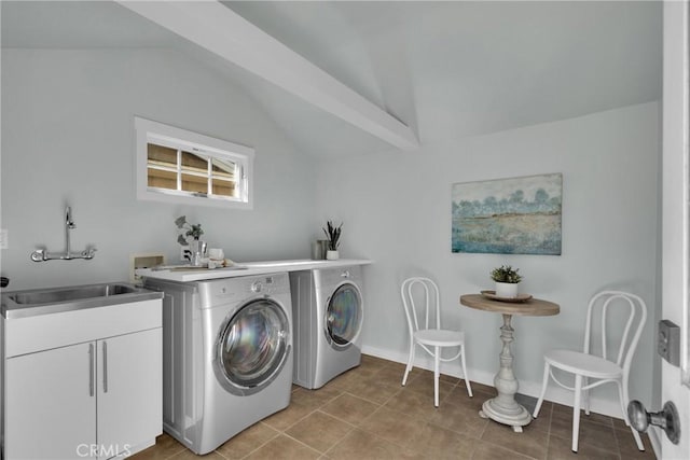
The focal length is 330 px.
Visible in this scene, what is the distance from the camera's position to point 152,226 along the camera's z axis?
2.49 metres

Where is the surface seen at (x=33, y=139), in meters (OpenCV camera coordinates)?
(-1.87, -0.54, 1.98)

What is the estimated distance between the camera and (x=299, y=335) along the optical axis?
9.21 feet

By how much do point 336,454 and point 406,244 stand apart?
1.93 m

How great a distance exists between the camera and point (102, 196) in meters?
2.24

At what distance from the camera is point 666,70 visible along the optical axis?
0.76m

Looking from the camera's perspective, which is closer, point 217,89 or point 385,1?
point 385,1

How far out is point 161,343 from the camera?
6.26 feet

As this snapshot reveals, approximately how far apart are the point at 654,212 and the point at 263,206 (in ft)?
10.3

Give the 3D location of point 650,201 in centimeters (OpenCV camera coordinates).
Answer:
(208, -19, 224)

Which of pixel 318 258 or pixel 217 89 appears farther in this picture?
pixel 318 258

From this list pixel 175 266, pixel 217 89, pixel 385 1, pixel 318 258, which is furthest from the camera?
pixel 318 258

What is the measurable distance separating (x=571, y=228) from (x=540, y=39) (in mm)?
1357

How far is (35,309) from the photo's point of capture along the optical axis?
4.89 ft

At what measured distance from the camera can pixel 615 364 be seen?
2053mm

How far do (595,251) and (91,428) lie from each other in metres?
3.32

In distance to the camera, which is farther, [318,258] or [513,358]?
[318,258]

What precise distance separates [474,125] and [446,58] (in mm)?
721

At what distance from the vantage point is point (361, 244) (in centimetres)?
362

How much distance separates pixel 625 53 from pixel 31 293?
377 centimetres

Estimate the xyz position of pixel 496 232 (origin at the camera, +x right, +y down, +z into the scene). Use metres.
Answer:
(1.28, 0.02, 2.78)

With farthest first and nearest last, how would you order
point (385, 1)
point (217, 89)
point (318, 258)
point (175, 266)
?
1. point (318, 258)
2. point (217, 89)
3. point (175, 266)
4. point (385, 1)

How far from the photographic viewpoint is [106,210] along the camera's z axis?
2.25 m
